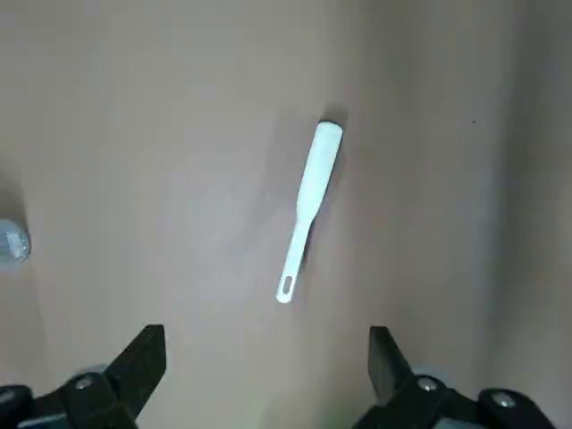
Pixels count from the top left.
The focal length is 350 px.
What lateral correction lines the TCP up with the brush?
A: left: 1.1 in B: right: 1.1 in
B
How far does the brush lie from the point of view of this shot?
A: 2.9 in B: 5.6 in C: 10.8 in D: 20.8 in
D
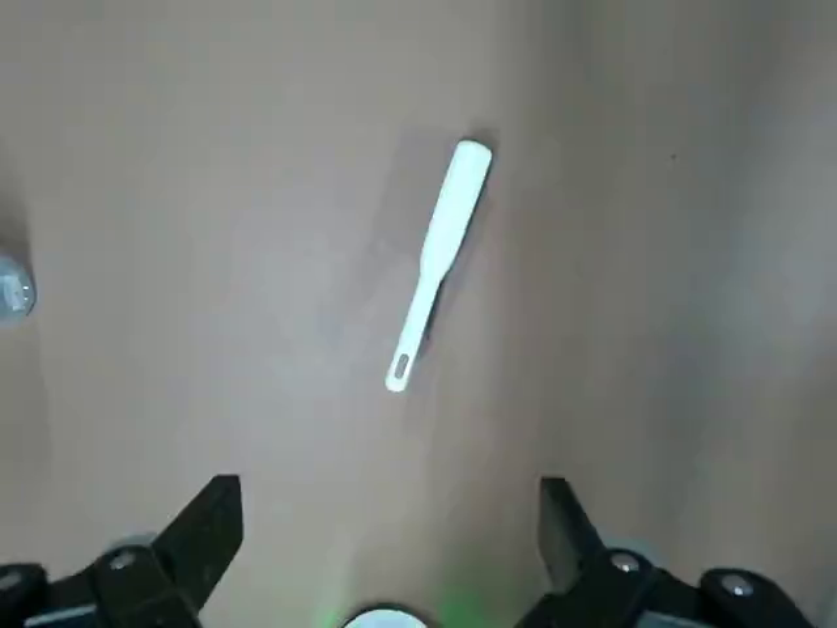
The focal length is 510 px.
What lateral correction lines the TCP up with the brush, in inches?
right: 0.6 in
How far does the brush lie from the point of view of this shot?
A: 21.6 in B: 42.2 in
A
